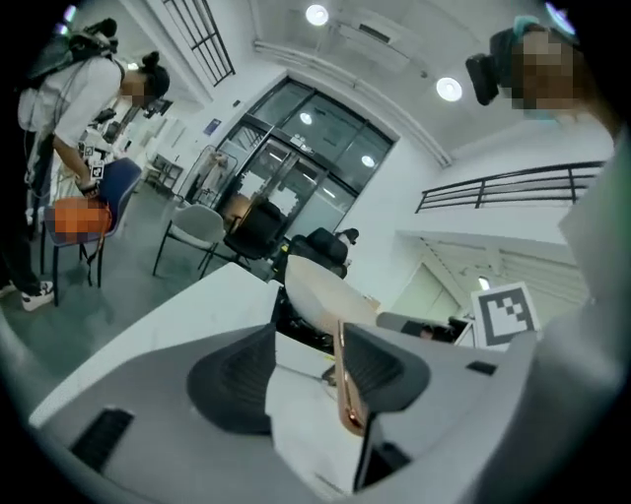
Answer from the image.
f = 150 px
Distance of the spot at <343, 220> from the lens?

10.1 feet

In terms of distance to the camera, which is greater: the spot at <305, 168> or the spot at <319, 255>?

the spot at <305, 168>

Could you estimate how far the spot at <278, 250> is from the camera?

10.9 feet

